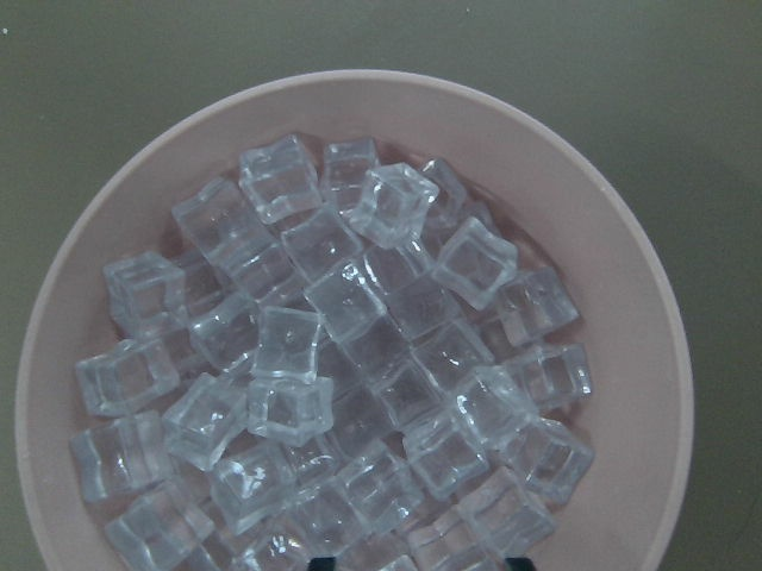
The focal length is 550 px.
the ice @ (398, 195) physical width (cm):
2.4
